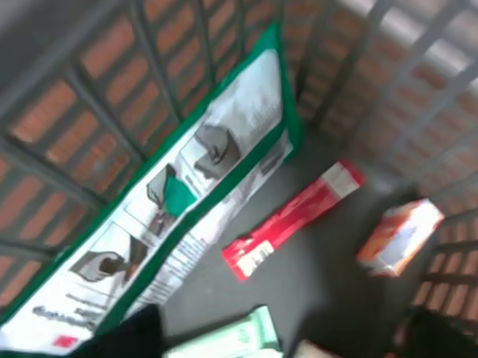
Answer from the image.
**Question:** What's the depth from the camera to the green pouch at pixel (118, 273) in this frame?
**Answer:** roughly 9 inches

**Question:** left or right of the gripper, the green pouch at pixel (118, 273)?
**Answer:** left

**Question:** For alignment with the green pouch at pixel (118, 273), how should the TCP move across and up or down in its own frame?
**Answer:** left: 4 inches and down: 3 inches

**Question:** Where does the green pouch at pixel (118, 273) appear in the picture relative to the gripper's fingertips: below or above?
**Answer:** above

